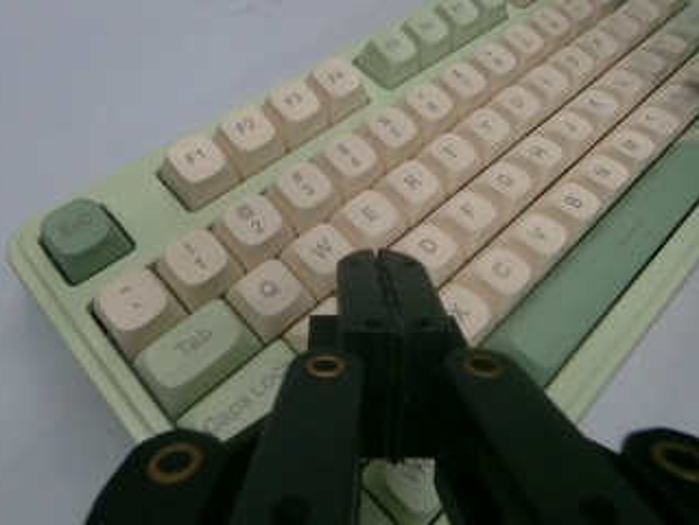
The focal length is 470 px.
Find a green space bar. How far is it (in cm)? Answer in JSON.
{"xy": [545, 327], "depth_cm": 12.5}
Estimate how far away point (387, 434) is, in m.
0.077
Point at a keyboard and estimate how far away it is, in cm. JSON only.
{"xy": [516, 141], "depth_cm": 16.6}
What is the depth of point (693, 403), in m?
0.143
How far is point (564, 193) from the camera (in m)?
0.149
